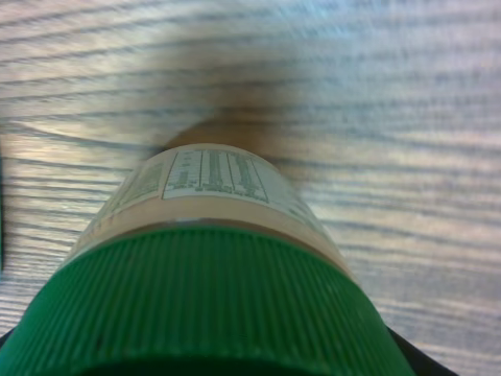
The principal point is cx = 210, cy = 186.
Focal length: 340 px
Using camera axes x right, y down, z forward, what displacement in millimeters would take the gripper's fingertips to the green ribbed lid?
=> (-2, -20, -49)
